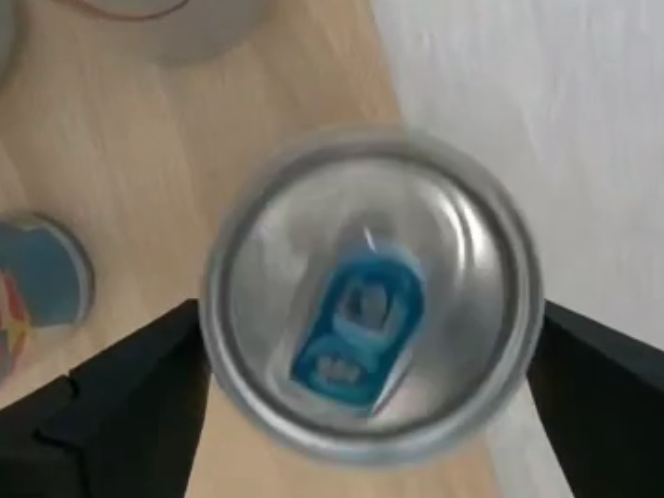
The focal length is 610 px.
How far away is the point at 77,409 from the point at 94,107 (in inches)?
6.98

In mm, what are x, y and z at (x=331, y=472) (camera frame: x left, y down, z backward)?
(1, 88, -241)

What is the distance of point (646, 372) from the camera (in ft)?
0.25

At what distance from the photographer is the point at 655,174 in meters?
0.27

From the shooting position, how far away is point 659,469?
0.07 m

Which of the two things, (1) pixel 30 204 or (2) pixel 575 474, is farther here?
(1) pixel 30 204

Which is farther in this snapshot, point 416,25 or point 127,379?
point 416,25

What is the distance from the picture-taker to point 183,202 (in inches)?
8.86

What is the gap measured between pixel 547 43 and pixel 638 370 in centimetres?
22.1

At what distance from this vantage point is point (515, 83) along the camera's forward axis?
26.7 centimetres

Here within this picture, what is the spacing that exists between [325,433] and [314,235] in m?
0.03

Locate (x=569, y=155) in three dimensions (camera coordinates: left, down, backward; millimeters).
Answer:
(-106, -42, -271)

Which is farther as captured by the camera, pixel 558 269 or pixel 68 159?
pixel 558 269

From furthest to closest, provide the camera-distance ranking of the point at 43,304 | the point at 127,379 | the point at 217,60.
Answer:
1. the point at 217,60
2. the point at 43,304
3. the point at 127,379

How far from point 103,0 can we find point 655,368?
0.12 metres

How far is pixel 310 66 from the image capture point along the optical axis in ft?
0.71

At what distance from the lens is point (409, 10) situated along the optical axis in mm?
261

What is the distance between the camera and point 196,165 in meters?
0.22

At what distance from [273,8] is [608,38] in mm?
152

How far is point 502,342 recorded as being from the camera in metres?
0.10

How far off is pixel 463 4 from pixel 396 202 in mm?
202

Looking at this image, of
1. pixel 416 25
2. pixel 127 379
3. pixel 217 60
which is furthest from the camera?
pixel 416 25

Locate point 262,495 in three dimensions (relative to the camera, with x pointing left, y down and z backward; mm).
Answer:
(28, 98, -244)
